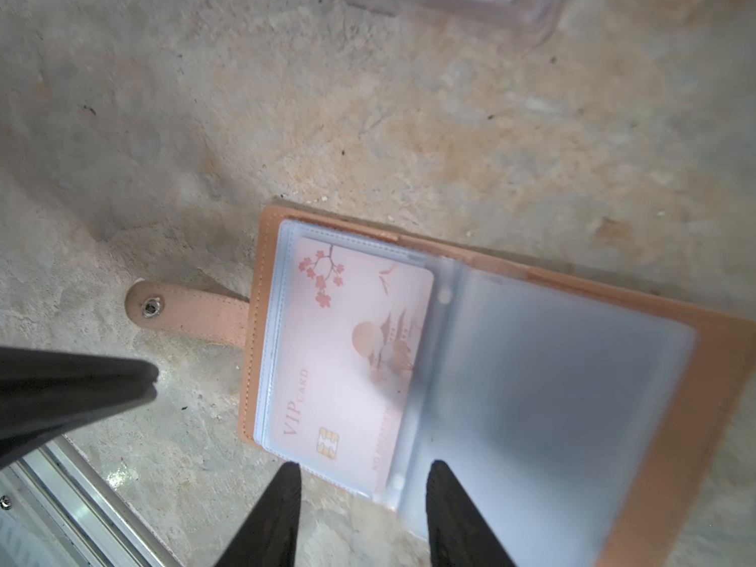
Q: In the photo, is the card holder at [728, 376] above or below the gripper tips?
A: The card holder at [728, 376] appears above the gripper tips in the photo.
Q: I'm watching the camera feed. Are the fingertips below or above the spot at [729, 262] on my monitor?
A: The fingertips appear below the spot at [729, 262] in the image.
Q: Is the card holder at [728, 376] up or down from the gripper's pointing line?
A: Move up.
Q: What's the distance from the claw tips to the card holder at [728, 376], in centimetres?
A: 11.0 cm, roughly.
